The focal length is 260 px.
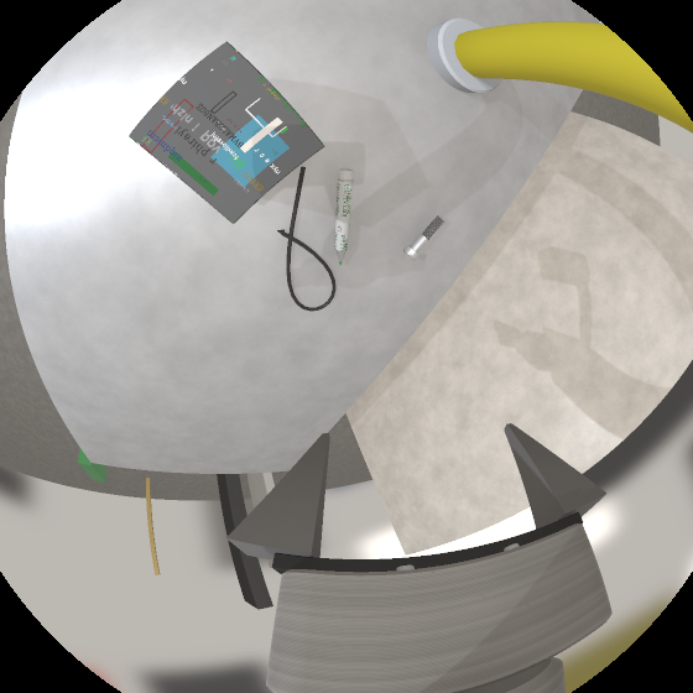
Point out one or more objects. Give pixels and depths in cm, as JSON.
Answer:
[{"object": "box", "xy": [227, 133], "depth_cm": 8.6}, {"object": "bolt", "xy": [423, 238], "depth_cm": 26.4}, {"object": "marker", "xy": [343, 212], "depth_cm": 21.5}]

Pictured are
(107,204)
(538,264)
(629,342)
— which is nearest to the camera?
(107,204)

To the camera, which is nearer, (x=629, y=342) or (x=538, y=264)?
(x=629, y=342)

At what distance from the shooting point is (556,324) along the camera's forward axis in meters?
0.43

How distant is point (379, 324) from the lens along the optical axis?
14.31 inches

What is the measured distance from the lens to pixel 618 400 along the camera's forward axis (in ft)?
0.95

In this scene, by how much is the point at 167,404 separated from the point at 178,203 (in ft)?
0.98

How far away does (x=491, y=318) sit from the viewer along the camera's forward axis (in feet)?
1.87

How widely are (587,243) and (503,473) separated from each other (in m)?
0.57

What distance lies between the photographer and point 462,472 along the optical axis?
56.4 centimetres

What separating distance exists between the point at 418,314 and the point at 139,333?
0.38 meters

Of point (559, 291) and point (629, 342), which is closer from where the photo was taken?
point (629, 342)

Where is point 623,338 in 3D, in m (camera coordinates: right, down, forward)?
(0.548, -0.016, 0.296)

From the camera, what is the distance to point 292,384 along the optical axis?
0.39 meters

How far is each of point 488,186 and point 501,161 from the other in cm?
4.2

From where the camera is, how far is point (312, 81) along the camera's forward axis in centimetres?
12.6

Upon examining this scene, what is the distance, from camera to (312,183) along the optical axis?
198 mm

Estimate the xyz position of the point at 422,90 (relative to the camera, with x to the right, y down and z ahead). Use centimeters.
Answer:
(7.2, -24.0, 14.8)
